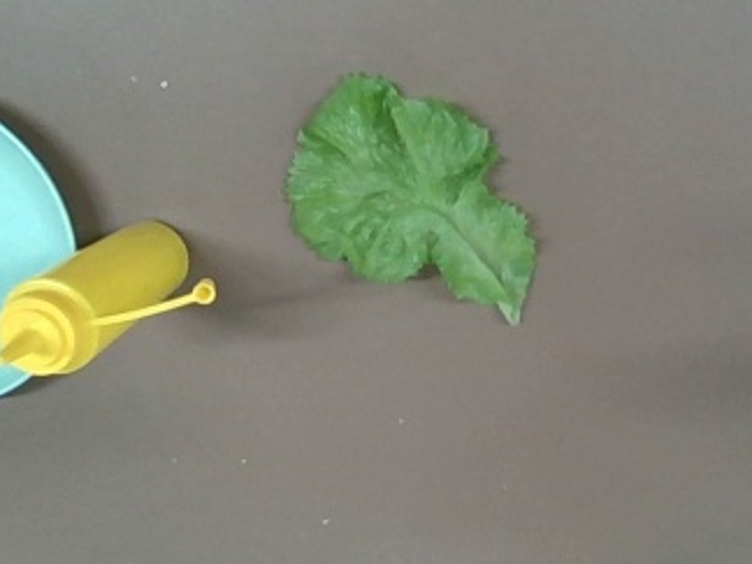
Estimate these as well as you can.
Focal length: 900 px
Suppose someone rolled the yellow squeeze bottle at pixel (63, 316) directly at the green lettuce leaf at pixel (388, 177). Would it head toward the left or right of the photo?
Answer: right
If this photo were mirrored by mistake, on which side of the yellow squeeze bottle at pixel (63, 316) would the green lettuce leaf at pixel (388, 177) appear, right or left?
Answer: left
